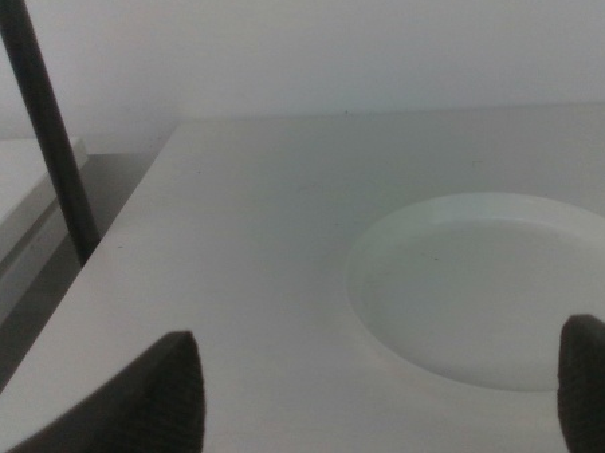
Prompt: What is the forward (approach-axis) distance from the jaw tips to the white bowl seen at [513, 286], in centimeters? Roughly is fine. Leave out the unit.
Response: 24

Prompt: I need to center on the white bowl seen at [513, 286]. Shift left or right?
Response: right

